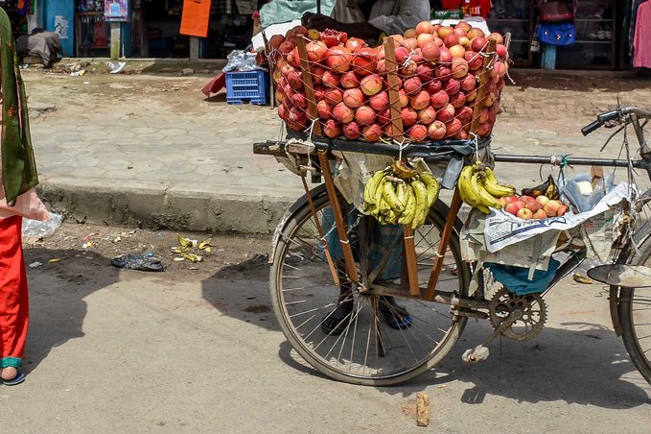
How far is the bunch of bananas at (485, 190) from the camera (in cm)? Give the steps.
Opposite edges: (460, 171), (503, 207)
Physical span ≈ 20.8 cm
Apparent span = √((503 − 460)² + (207 − 171)²) = 56 px
Focal length ≈ 860 px
Distance = focal length × physical span ÷ apparent span = 860 × 20.8 ÷ 56 = 319.4 cm
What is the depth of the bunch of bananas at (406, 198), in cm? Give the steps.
Opposite edges: (363, 193), (439, 193)
Physical span ≈ 28.5 cm
Apparent span = 439 − 363 = 76 px
Distance = focal length × physical span ÷ apparent span = 860 × 28.5 ÷ 76 = 322.5 cm
